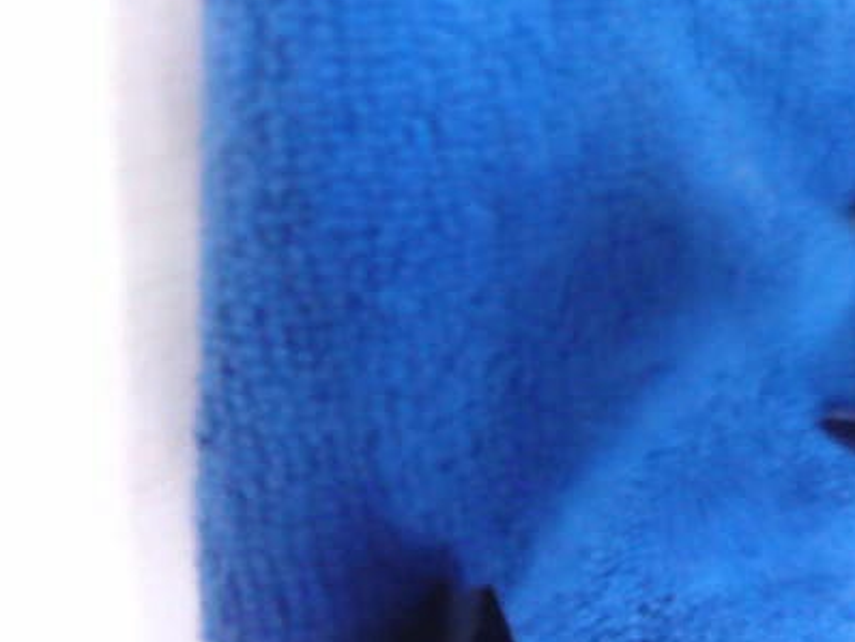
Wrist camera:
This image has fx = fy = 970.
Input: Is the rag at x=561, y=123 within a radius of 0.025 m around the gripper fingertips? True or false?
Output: false
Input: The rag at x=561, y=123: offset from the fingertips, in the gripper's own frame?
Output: right 0.009 m, up 0.036 m, forward 0.033 m
